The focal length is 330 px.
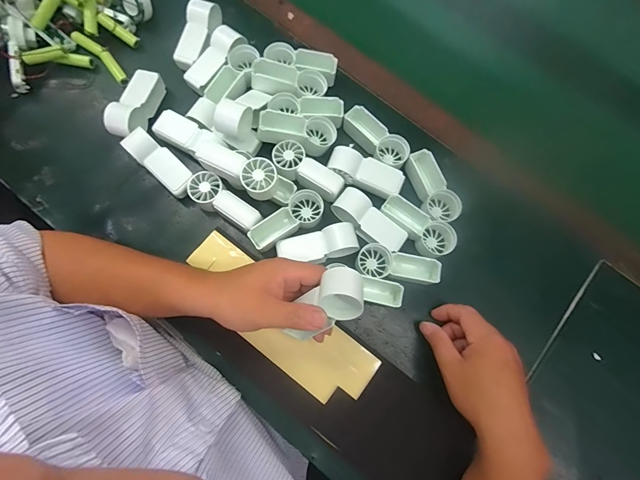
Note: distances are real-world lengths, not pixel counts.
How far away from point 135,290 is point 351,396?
0.826ft

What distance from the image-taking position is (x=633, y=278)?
1.341 feet

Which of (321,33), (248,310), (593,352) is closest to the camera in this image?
(248,310)

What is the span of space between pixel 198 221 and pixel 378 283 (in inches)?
9.11

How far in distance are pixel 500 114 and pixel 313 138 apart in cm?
37.6

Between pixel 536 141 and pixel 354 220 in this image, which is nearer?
pixel 354 220

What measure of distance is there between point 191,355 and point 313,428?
0.509 ft

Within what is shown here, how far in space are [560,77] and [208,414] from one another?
0.704 metres

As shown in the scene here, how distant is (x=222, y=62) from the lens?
16.81 inches

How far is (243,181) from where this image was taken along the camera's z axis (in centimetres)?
35.5

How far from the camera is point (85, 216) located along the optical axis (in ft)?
1.342

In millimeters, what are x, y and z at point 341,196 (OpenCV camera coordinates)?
(26, -52, 398)

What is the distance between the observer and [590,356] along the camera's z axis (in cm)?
39.1

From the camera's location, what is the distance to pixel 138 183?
421 millimetres

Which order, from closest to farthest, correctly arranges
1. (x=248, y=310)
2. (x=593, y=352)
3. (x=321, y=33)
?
1. (x=248, y=310)
2. (x=593, y=352)
3. (x=321, y=33)

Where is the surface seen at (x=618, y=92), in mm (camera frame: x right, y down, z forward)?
(477, -235, 533)

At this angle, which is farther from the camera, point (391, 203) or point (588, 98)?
point (588, 98)

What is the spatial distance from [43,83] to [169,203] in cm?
24.8

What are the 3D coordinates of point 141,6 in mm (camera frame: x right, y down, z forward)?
(-236, -309, 442)

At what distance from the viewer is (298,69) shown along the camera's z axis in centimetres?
42.3

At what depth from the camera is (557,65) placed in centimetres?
55.2

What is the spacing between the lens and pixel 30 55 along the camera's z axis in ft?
1.377

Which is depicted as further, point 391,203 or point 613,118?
point 613,118
